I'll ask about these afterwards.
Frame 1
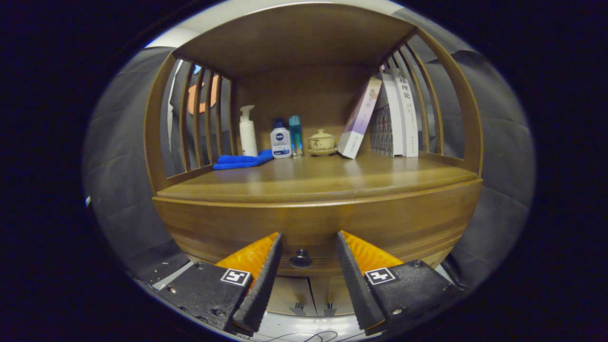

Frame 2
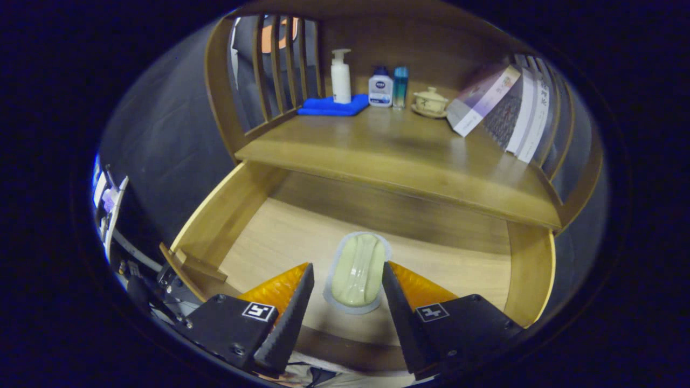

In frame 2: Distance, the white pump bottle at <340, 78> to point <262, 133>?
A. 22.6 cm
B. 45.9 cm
A. 22.6 cm
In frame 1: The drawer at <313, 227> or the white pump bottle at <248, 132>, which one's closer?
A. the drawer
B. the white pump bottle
A. the drawer
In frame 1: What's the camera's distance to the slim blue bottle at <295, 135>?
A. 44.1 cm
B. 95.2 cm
A. 44.1 cm
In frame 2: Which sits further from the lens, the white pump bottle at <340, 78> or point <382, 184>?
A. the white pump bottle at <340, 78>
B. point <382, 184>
A. the white pump bottle at <340, 78>
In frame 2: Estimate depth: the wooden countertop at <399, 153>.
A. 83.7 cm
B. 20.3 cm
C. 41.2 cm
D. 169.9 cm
B. 20.3 cm
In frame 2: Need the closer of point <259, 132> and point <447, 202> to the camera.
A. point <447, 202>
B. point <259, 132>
A. point <447, 202>
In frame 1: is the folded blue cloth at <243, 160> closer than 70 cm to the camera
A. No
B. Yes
B. Yes
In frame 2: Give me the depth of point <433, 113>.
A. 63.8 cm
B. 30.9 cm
B. 30.9 cm
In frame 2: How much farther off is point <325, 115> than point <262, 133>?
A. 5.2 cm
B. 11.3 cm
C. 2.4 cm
A. 5.2 cm
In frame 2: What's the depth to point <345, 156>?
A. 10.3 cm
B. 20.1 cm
B. 20.1 cm
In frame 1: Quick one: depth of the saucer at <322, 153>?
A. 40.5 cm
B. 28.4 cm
A. 40.5 cm
